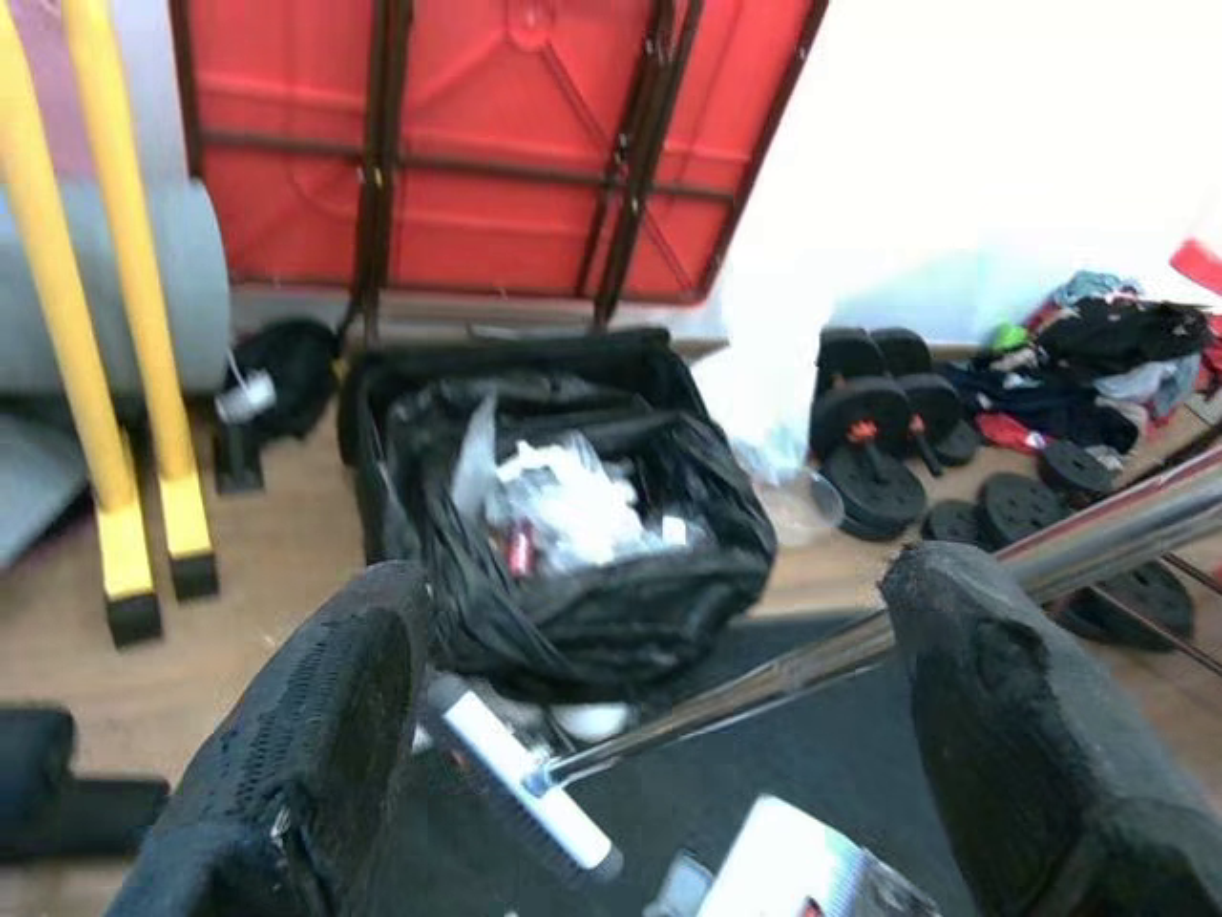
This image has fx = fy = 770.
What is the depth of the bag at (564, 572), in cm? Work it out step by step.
Physical size ≈ 46.9 cm
Endpoints: (545, 343), (575, 701)
Size in pixels = √((575 - 545)² + (701 - 343)²) = 359 px
Depth = focal length · physical size / size in pixels = 770 · 46.9 / 359 = 100.6 cm
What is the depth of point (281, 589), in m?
1.02
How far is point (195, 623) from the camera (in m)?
0.95
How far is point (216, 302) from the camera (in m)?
0.96
